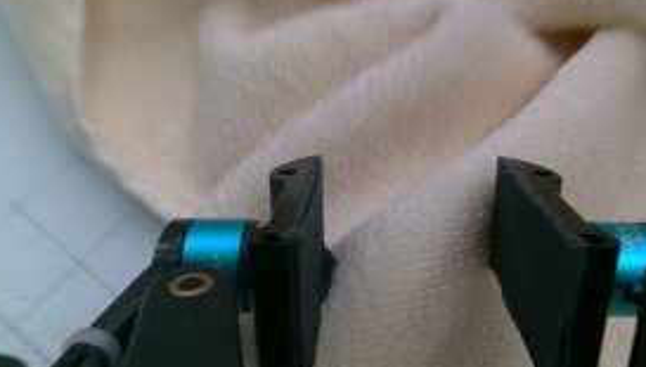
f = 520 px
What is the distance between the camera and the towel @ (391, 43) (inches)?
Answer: 5.9
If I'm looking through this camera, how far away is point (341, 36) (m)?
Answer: 0.149
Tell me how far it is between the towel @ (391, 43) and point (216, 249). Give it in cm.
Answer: 9.3
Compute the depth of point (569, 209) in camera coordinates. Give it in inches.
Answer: 3.2
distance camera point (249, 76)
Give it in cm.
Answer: 14.0
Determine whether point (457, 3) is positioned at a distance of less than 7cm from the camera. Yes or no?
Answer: no
